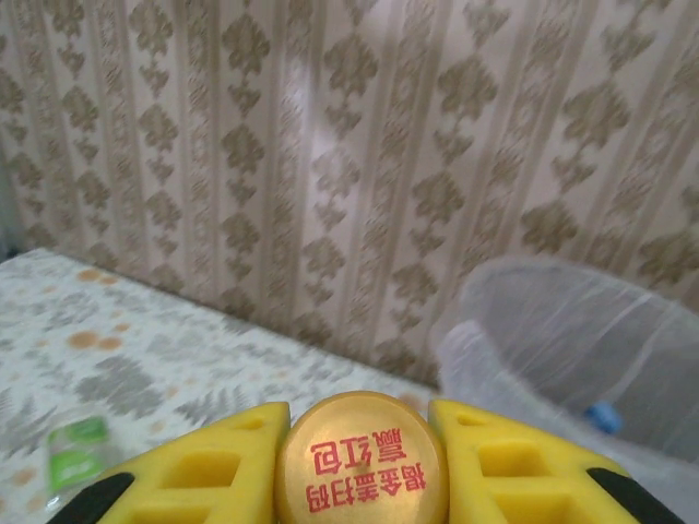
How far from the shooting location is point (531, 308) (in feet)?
1.542

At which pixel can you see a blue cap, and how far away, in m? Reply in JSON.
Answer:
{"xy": [601, 413], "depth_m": 0.438}

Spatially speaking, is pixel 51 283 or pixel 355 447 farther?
pixel 51 283

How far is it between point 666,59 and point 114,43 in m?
0.679

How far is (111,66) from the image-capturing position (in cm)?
60.9

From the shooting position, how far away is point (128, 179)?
693 mm

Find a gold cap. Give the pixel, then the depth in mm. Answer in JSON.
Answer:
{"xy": [355, 464], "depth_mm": 72}

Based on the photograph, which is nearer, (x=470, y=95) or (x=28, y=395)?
(x=470, y=95)

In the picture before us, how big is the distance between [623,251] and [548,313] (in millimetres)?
137

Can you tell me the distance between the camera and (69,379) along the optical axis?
575 mm

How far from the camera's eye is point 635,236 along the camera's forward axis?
50.2 cm

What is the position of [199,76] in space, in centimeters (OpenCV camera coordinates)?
(-20.9, -25.2, 57.7)

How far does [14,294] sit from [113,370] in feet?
0.876

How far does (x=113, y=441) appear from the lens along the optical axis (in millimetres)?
509

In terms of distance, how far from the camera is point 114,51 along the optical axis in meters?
0.598

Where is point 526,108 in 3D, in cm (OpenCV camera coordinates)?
(19.7, -17.3, 47.8)

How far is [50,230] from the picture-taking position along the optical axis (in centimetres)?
80.1

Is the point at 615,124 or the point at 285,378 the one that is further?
the point at 285,378

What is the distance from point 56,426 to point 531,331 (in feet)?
1.883
